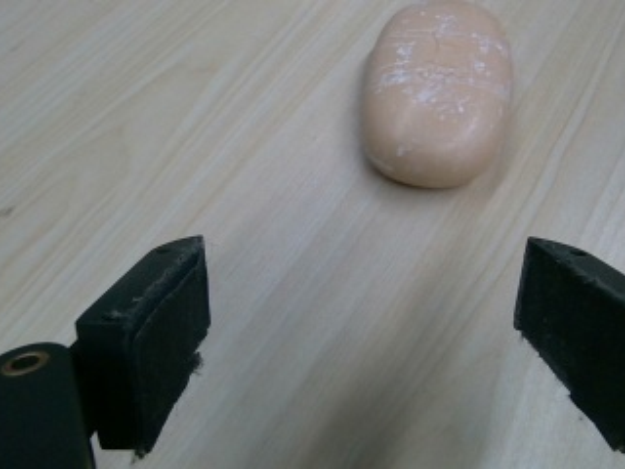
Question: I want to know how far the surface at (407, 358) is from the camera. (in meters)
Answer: It's about 0.143 m away.

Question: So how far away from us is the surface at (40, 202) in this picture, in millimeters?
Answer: Somewhere near 185 mm.

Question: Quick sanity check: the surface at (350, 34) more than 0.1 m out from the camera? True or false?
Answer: true

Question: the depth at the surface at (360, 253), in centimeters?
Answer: 16.0 cm or so.

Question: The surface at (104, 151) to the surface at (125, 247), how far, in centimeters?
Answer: Around 5.1 cm.

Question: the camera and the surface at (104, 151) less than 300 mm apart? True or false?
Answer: true

